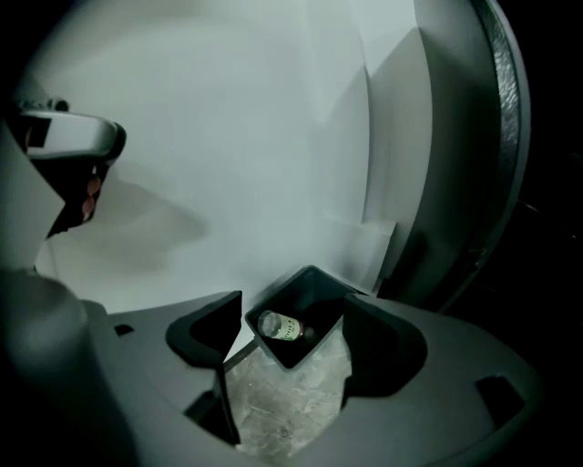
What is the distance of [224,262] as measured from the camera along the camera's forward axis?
0.289 m

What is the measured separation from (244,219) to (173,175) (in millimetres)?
164

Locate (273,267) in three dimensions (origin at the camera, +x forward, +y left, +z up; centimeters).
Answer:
(40.9, 5.2, -11.8)

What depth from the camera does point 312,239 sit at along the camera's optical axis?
0.518 m

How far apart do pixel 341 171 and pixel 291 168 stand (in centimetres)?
16.7

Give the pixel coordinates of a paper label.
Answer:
(281, 326)

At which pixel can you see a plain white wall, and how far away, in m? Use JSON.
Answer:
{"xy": [228, 138], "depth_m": 0.217}

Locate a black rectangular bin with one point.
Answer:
(307, 289)

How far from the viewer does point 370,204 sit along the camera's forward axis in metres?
0.448

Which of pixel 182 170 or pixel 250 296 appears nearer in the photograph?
pixel 182 170

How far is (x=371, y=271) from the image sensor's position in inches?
18.55

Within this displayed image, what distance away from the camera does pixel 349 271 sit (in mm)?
547

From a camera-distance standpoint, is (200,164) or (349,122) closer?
(200,164)

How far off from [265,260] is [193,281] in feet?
0.625

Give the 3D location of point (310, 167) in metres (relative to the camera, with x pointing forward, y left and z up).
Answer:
(0.397, -0.060, 0.190)

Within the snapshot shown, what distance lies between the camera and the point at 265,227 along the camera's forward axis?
0.346 m

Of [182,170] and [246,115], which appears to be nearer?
[182,170]

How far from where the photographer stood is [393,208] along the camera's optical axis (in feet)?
1.318

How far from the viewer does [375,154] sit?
0.366 metres

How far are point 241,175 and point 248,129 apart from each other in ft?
0.314
